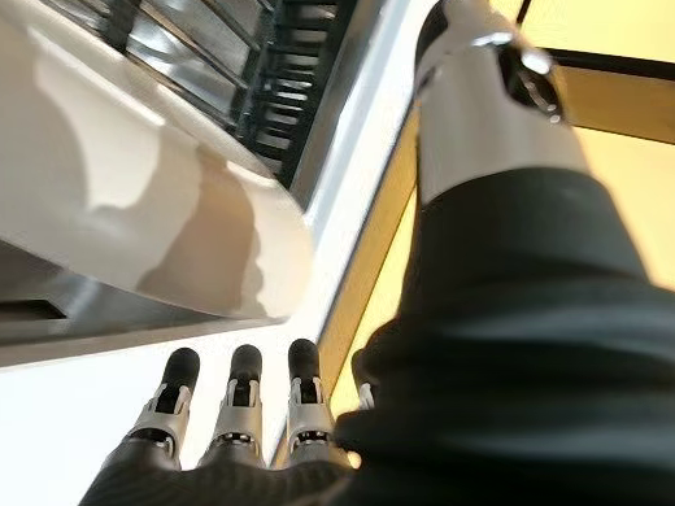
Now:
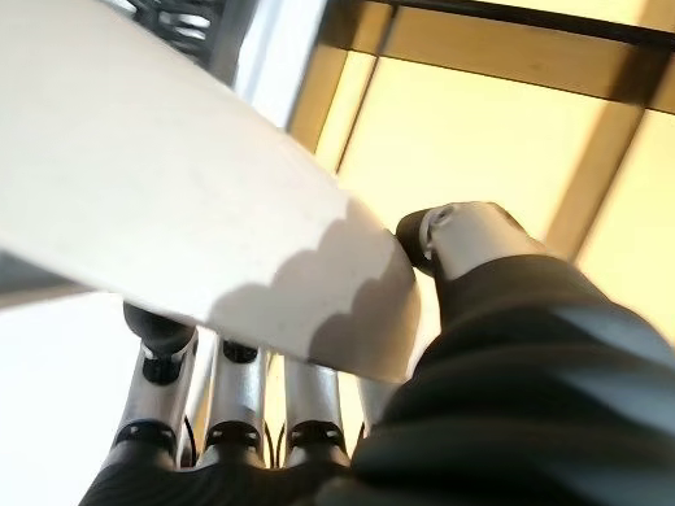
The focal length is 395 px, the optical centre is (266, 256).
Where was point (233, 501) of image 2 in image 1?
on the gripper
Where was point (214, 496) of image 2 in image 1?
on the gripper
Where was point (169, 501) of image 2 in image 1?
on the gripper
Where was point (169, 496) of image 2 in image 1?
on the gripper
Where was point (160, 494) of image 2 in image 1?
on the gripper
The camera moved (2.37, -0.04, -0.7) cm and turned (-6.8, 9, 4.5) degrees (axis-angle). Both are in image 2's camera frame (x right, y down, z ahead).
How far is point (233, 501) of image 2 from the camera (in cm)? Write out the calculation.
Match in image 1: it moves with the camera, so can't triangulate
Depth by eye ≈ 6.5 cm
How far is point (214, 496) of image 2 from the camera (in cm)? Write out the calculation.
Match in image 1: it moves with the camera, so can't triangulate
Depth by eye ≈ 6.7 cm
